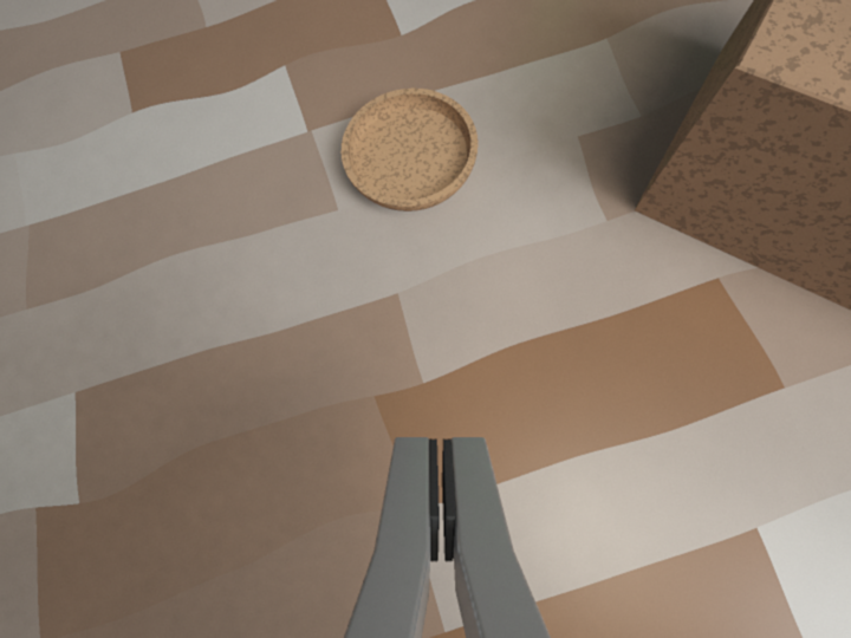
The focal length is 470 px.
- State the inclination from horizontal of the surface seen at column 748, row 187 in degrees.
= 90
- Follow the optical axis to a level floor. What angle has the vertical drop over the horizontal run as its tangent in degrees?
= 73
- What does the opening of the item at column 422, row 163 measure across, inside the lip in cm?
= 7
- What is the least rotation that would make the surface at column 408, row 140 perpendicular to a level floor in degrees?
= 90
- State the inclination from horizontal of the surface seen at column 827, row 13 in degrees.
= 0
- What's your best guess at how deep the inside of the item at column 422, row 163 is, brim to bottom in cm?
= 1
